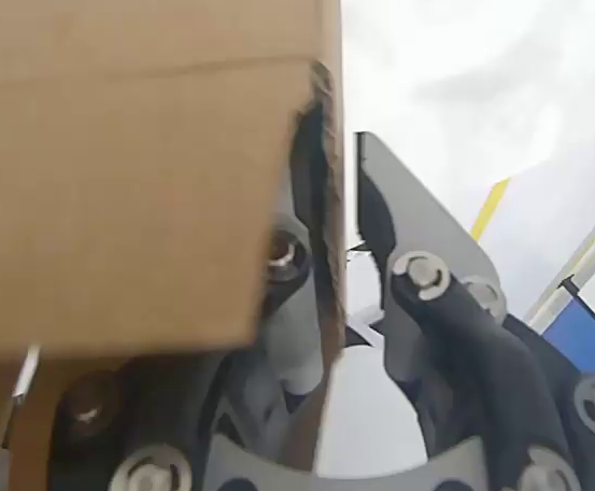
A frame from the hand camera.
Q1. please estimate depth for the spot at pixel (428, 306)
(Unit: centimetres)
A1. 8.4 centimetres

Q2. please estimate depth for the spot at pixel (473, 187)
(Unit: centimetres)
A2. 44.6 centimetres

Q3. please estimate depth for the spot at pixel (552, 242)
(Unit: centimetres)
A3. 309.7 centimetres

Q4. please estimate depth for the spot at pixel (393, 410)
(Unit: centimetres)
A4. 51.3 centimetres

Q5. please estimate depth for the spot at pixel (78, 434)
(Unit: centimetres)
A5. 7.5 centimetres

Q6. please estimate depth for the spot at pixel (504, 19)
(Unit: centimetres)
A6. 26.8 centimetres

